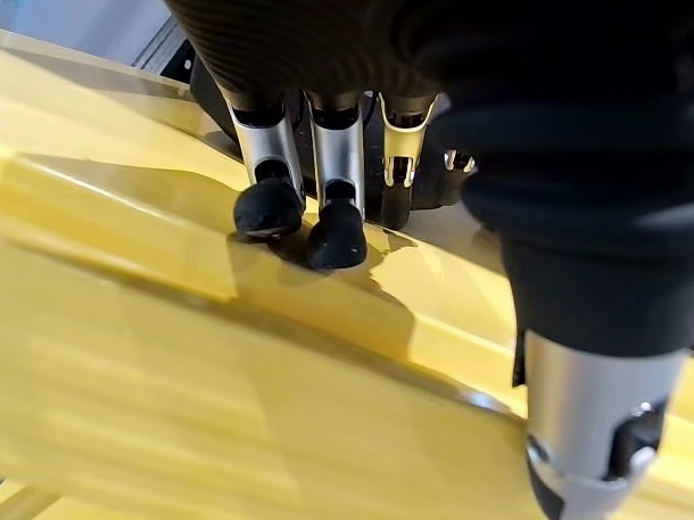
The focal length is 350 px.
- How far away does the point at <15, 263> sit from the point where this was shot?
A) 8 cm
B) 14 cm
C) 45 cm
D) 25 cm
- A
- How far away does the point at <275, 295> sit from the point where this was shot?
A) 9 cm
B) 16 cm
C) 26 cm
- A
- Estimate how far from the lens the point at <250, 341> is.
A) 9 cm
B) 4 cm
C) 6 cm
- A
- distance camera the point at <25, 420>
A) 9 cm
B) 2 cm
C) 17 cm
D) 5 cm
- A
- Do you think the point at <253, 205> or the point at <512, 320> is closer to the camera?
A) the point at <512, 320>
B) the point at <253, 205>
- B
